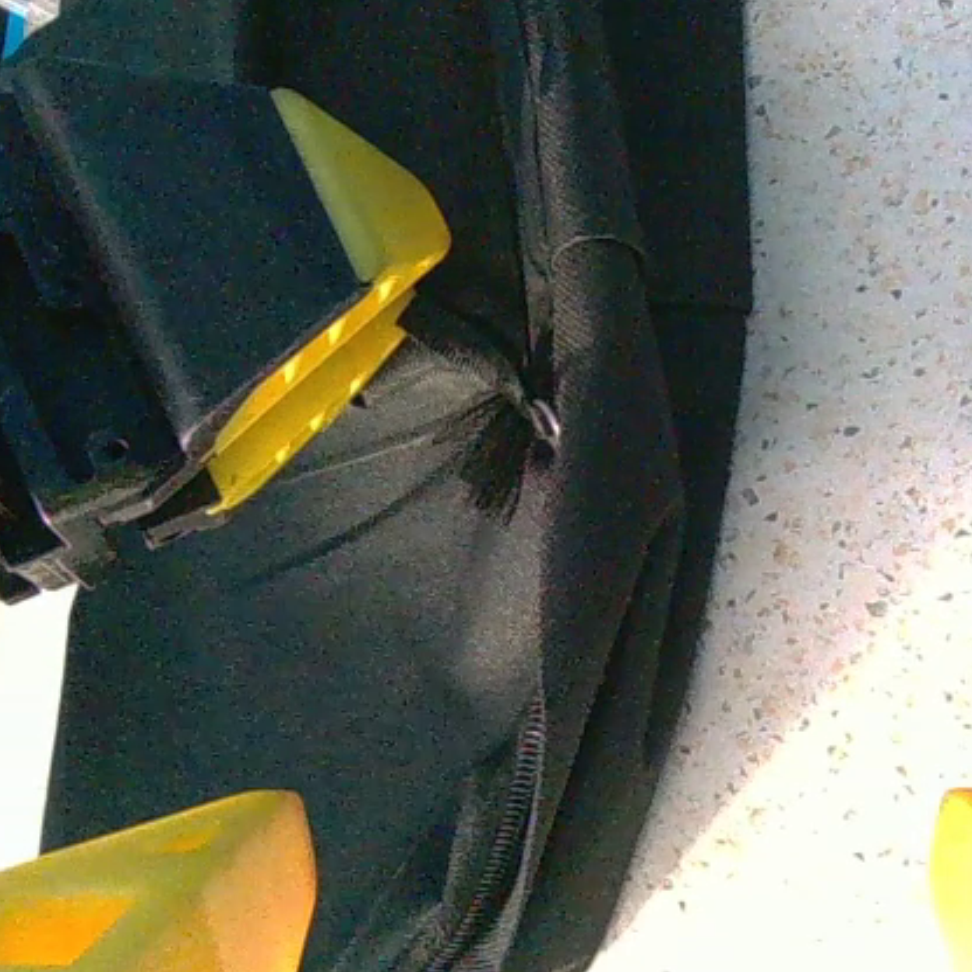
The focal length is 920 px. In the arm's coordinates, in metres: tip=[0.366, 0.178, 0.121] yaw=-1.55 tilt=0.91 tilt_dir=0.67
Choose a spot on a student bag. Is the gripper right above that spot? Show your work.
Student bag: pixel (393, 632)
Going straight down, the gripper lands at: (968, 771)
Error right in the picture ≈ -0.151 m
Error up in the picture ≈ 0.035 m
Picture right, in the arm's axes = (cos(yaw), sin(yaw)) = (cos(-1.55), sin(-1.55)) = (0.021, -1.000)
Picture up, in the arm's axes = (-sin(yaw), cos(yaw)) = (1.000, 0.021)
Move = error right × picture right + error up × picture up = -0.151 × (0.021, -1.000) + 0.035 × (1.000, 0.021) = (0.032, 0.152) m
New position = tip + move = (0.366, 0.178) + (0.032, 0.152) = (0.398, 0.330) m
Length of the move = √(0.032² + 0.152²) = 0.155 m
Lined up (within 0.02 m)? 0.155 ≥ 0.02, so no
